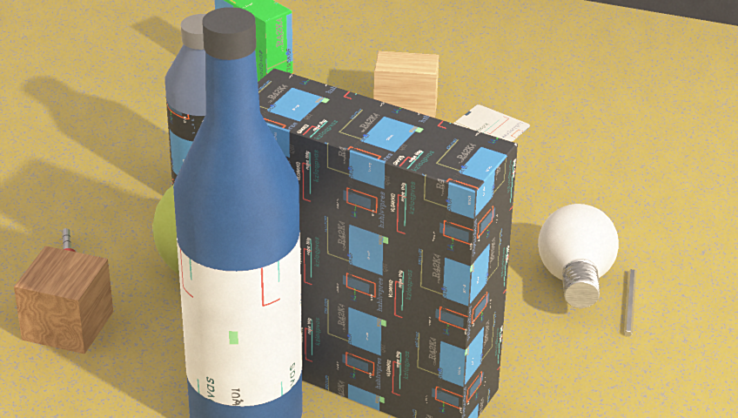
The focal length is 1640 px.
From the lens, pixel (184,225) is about 39 in away.
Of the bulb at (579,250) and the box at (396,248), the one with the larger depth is the bulb.
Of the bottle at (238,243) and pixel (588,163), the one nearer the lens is the bottle at (238,243).
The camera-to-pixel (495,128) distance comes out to 55 in.
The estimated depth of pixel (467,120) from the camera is 55 in.
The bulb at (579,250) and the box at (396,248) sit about 8 in from each other.
